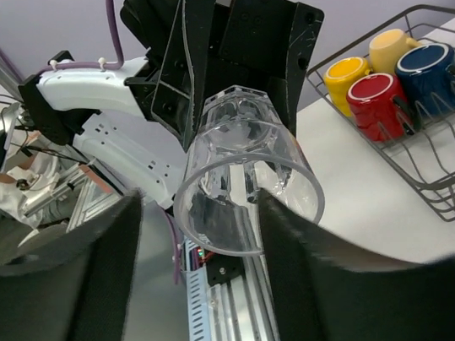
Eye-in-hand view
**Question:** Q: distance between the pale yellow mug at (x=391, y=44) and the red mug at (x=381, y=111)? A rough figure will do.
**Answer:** 5 in

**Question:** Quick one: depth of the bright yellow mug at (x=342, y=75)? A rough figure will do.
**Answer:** 24 in

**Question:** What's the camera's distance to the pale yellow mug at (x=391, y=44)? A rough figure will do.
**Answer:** 22 in

